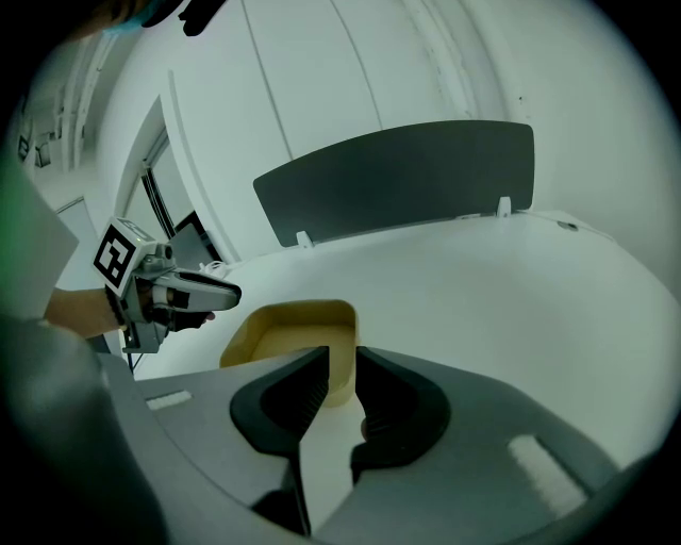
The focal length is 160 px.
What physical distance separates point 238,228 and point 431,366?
2.651 feet

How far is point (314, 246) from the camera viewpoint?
0.499 metres

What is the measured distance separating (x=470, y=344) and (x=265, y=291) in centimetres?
39.1

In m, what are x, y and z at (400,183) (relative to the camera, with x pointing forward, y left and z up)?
(0.354, -0.144, 0.210)

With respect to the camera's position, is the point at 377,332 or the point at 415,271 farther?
the point at 415,271

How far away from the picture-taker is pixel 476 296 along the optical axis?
182 mm

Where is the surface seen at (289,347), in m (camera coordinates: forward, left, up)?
(0.202, 0.072, -0.108)

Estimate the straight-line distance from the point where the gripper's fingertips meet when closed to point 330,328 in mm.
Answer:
109

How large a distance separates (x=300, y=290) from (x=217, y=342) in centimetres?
19.9

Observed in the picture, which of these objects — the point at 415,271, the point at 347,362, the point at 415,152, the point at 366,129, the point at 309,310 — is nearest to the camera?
the point at 347,362

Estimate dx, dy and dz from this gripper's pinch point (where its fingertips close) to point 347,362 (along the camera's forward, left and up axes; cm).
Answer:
(6.5, -1.3, -5.6)

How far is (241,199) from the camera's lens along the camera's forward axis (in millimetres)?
567

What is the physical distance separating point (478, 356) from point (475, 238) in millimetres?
267

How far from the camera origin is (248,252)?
713 mm

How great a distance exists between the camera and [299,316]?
21.8 centimetres

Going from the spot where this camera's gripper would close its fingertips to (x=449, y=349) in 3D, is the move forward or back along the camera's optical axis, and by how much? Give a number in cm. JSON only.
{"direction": "forward", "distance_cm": 3.7}

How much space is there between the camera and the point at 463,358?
13.0cm

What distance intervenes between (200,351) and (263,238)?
0.517 m

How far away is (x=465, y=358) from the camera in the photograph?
13.0 centimetres

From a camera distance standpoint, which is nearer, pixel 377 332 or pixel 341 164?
pixel 377 332

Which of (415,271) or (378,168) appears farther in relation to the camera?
(378,168)

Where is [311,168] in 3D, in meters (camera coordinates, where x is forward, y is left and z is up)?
(0.367, 0.079, 0.256)

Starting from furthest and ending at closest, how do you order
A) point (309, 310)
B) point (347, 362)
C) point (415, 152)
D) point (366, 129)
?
point (366, 129)
point (415, 152)
point (309, 310)
point (347, 362)

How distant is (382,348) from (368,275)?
0.487ft

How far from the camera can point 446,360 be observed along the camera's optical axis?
0.136 m

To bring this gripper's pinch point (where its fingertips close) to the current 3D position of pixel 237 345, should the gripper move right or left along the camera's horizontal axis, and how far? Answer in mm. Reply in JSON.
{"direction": "left", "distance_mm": 133}

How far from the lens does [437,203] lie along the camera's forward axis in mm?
363
